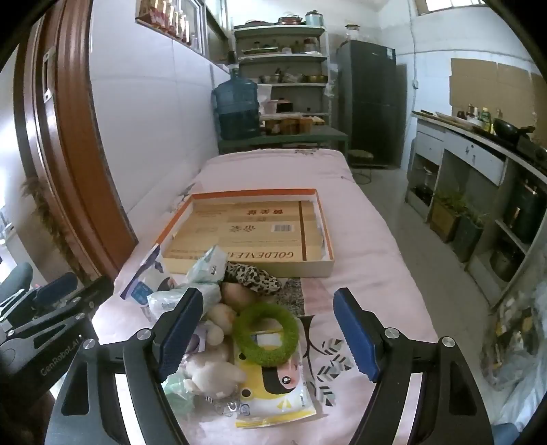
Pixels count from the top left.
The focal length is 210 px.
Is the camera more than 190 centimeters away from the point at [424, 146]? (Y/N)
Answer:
N
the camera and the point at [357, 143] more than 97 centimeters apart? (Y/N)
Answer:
Y
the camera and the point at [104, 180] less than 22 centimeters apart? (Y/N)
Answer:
N
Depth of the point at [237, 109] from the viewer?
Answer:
111.8 centimeters
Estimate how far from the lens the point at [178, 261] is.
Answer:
30.2 centimeters
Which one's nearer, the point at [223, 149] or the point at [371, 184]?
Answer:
the point at [223, 149]
